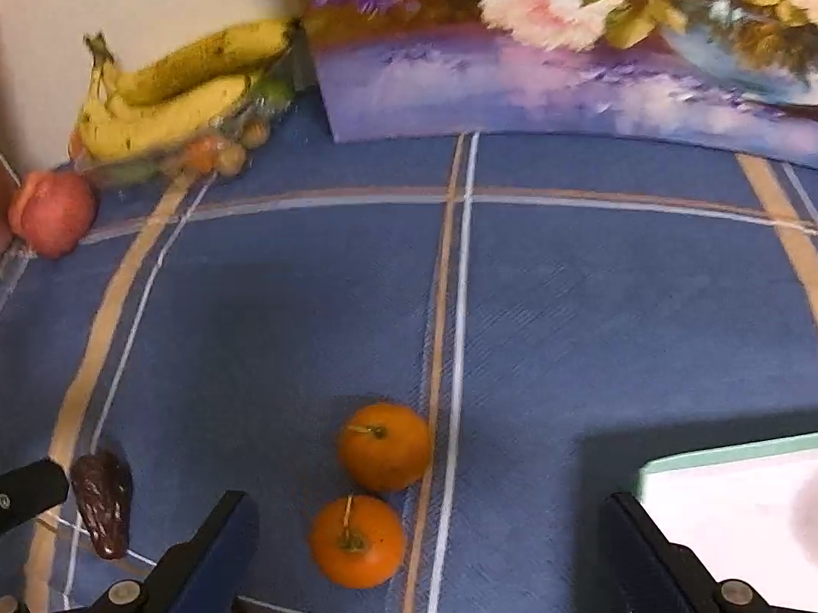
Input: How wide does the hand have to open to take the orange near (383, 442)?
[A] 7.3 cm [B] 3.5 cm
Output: [B] 3.5 cm
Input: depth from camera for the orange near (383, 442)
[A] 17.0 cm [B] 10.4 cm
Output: [A] 17.0 cm
